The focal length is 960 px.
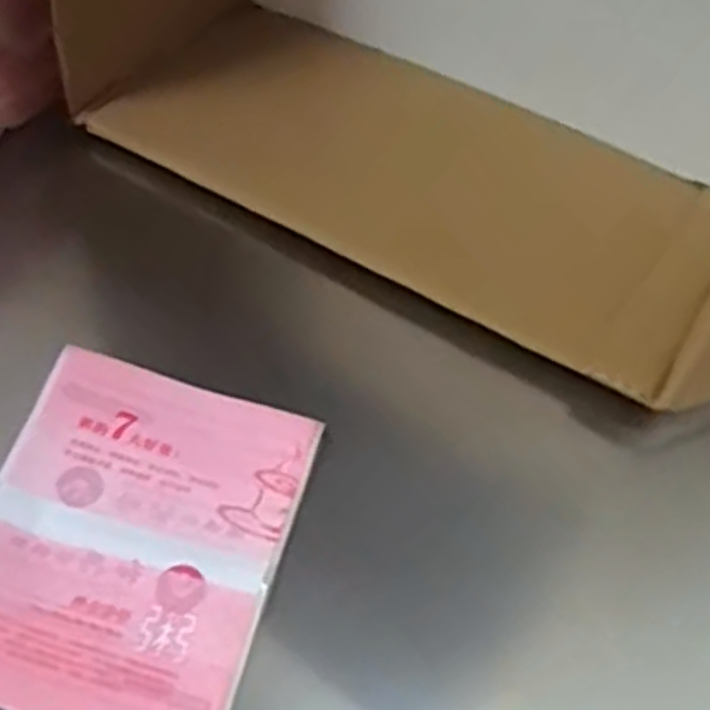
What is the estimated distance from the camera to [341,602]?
0.748m

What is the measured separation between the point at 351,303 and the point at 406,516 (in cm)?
18.8

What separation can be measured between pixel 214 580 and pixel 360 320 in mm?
299

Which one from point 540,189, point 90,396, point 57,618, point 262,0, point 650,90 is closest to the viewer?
point 57,618

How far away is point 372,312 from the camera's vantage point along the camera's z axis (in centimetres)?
64.8

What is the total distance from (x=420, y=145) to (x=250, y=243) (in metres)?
0.116

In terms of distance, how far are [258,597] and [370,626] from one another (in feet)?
1.322

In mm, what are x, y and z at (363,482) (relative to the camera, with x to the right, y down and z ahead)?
(6, 96, 721)

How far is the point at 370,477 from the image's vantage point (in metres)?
0.719

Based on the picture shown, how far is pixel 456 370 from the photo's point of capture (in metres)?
0.694

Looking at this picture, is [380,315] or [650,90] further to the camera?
[650,90]

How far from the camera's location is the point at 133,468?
410 mm

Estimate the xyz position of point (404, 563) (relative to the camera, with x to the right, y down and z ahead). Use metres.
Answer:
(0.038, 0.161, 0.743)

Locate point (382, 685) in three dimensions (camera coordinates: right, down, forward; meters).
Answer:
(0.021, 0.266, 0.770)

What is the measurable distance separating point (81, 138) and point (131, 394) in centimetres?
19.8

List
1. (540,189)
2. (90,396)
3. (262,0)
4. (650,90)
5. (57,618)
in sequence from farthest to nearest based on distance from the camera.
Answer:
(650,90), (262,0), (540,189), (90,396), (57,618)

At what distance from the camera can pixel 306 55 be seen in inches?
24.39

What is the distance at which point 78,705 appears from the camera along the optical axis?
340mm

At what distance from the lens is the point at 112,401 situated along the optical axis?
16.60 inches

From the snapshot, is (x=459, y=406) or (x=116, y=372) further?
(x=459, y=406)

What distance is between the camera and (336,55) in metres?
0.617

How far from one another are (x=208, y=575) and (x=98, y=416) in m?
0.091

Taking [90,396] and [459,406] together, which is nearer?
[90,396]
